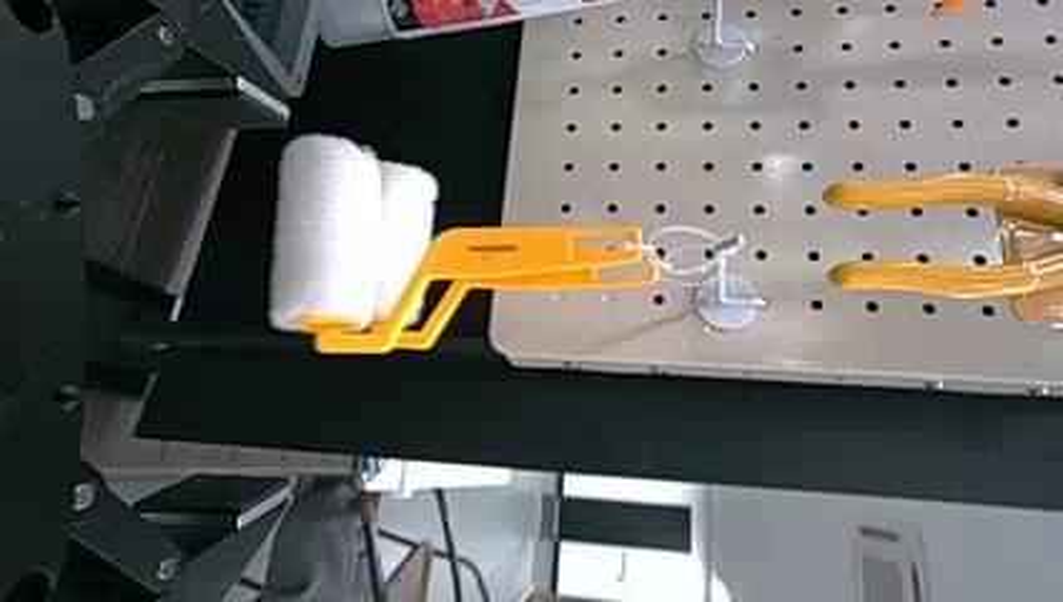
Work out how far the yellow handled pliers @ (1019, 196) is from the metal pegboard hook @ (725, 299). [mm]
129mm
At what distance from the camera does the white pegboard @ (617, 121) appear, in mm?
354mm
